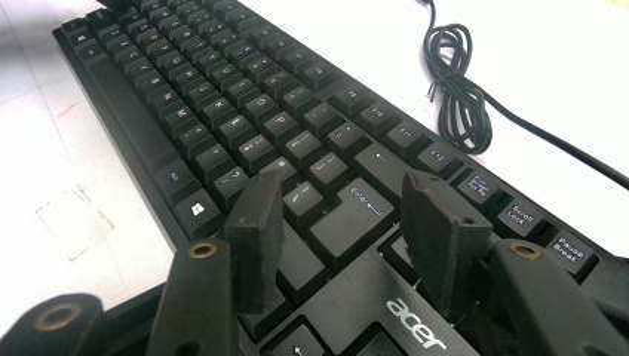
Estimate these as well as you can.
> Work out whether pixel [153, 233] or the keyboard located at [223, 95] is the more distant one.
The keyboard located at [223, 95] is deeper.
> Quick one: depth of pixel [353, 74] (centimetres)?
Roughly 22.1 cm from the viewpoint.
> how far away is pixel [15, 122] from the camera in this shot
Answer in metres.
Estimated at 0.211 m.
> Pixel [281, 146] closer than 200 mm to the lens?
Yes
